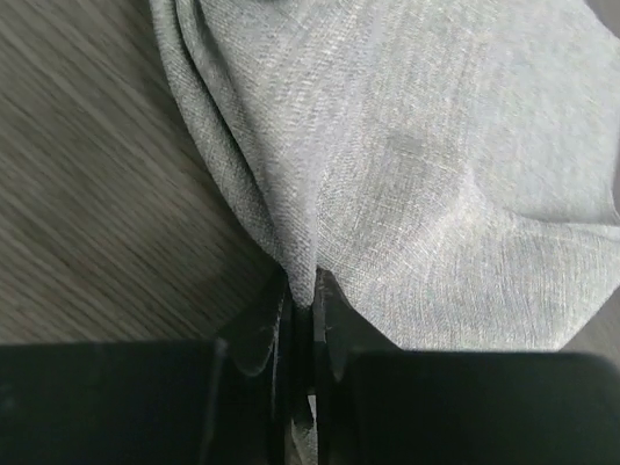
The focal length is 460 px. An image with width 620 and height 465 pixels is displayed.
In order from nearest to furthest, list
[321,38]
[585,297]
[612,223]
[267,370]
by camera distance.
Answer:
[267,370] < [321,38] < [585,297] < [612,223]

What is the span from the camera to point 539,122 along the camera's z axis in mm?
251

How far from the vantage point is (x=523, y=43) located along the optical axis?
24.2 cm

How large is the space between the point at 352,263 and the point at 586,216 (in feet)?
0.66

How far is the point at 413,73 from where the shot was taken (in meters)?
0.19

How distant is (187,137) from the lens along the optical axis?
13.4 cm

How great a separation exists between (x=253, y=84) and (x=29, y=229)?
0.225 ft

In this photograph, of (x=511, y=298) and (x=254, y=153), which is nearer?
(x=254, y=153)

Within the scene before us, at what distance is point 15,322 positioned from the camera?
4.24 inches

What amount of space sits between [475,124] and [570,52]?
117 millimetres

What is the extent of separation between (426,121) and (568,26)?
156mm

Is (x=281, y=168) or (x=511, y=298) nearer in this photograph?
(x=281, y=168)

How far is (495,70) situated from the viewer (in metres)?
0.23

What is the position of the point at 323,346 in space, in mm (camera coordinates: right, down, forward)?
(3, 22, 88)

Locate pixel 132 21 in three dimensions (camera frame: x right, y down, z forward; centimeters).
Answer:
(-4.9, -5.9, 12.5)

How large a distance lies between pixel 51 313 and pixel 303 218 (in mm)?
69

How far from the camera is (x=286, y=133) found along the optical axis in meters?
0.13

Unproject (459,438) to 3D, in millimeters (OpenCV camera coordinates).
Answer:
(10, 14, 30)

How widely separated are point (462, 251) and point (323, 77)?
3.94 inches

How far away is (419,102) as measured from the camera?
19.0 centimetres

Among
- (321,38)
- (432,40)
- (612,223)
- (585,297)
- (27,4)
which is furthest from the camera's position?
(612,223)

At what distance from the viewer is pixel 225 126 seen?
0.429 ft

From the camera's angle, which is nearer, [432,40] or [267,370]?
[267,370]
